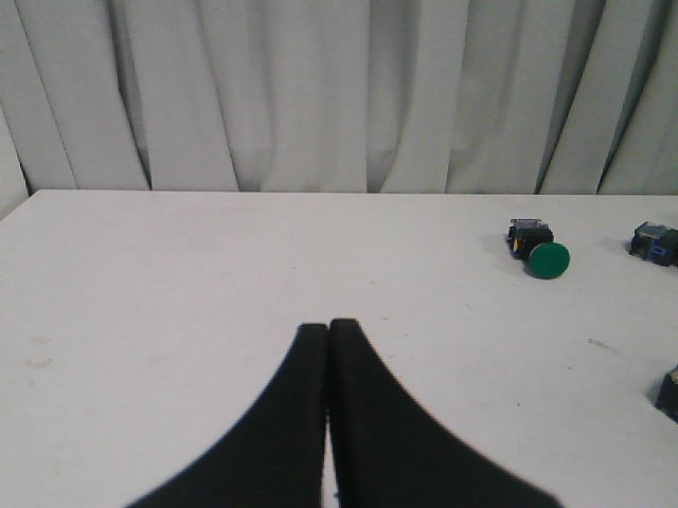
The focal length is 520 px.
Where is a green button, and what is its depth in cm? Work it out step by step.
Pixel: (549, 258)
Opposite edges: (528, 260), (569, 260)
Apparent size = 569 - 528 = 41 px
Physical size ≈ 3.8 cm
Distance = focal length * physical size / apparent size = 520 * 3.8 / 41 = 48.2 cm
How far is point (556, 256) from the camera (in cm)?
50.4
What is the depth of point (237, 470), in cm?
6.6
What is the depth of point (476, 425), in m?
0.358
